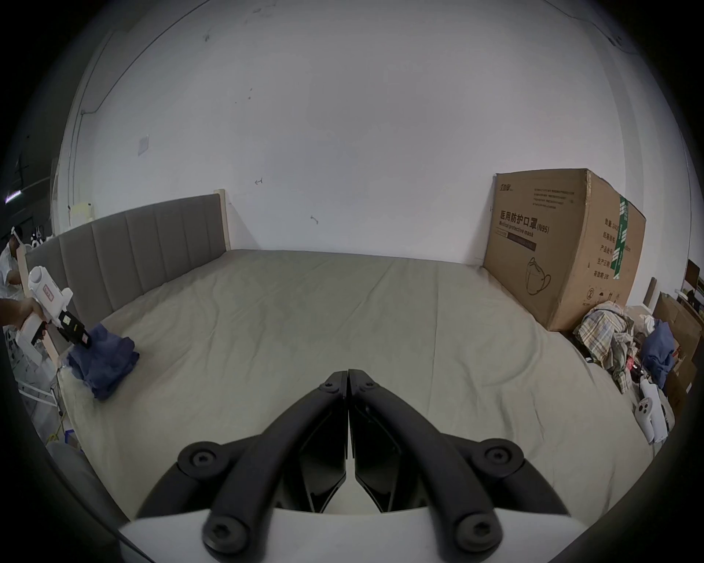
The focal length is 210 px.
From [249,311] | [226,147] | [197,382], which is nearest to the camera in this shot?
[197,382]

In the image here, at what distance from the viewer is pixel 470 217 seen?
0.920 meters

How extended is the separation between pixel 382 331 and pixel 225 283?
1.969ft

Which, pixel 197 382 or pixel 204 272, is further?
pixel 204 272

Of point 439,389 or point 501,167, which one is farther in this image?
point 501,167

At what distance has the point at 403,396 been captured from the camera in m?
0.310

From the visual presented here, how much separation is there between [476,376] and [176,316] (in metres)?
0.783

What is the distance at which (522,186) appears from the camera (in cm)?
59.6

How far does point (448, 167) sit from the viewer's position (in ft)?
2.770

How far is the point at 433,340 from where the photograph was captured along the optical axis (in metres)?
0.446

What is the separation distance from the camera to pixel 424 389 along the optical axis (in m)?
0.322

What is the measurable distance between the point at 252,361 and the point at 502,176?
119.8cm

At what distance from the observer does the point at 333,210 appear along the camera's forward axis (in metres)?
1.021

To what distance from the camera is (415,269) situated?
34.75 inches

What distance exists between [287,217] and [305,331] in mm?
802

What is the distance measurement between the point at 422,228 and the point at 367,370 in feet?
2.706

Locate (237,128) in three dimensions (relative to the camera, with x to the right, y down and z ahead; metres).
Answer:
(-0.680, -0.912, 0.886)

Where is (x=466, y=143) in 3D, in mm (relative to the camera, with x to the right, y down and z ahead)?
(562, -682, 771)

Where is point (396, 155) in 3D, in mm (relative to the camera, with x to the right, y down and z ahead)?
(211, -608, 865)

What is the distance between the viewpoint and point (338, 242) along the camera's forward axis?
1.084 meters

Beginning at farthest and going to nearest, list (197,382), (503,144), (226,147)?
(226,147) > (503,144) > (197,382)

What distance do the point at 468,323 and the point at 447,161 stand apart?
0.782 metres

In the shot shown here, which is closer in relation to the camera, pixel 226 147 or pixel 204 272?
pixel 204 272
